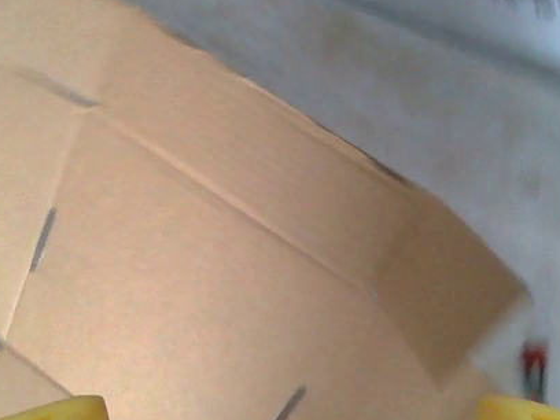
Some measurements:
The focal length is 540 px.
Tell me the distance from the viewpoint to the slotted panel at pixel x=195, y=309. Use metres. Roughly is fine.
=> I'd say 0.25 m.
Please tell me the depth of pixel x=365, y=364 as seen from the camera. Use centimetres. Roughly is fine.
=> I'd estimate 23 cm.
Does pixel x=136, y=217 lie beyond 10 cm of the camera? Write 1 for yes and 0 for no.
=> 1
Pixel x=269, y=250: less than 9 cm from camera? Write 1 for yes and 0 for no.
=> 0
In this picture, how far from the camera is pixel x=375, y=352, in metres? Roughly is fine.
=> 0.22 m or so.
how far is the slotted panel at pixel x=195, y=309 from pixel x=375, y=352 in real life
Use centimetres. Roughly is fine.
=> Around 8 cm, point to point.
